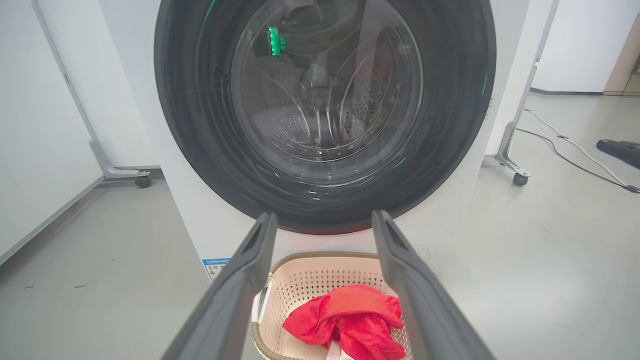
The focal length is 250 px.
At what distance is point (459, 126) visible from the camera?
0.364 m

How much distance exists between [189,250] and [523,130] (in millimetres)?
1977

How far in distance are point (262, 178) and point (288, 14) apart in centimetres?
24.6

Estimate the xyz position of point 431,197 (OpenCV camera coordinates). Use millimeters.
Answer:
(212, 43, 472)

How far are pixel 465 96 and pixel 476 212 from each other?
0.648 meters

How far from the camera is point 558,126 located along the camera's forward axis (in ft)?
5.307

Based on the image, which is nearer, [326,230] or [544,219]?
[326,230]

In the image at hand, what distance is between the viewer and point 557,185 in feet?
3.204

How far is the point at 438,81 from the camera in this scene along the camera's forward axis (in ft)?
1.140

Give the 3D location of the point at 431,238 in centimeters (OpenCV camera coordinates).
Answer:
(23.7, 13.4, 52.7)

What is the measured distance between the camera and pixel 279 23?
343 millimetres

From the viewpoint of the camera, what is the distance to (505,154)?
1088mm

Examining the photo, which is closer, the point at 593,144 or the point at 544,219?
the point at 544,219

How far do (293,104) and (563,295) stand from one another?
74.9 cm

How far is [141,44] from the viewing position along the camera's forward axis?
1.070 ft

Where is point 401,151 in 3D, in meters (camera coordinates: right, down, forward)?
(0.134, -0.039, 0.406)

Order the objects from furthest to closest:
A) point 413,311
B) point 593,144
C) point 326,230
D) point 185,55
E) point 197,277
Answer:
point 593,144
point 197,277
point 326,230
point 185,55
point 413,311

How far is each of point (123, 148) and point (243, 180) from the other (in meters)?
0.855

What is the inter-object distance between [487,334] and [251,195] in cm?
54.1

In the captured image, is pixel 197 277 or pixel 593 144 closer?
pixel 197 277

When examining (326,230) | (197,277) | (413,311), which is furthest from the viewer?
(197,277)

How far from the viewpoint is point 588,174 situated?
104.7 centimetres

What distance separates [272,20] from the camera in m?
0.339
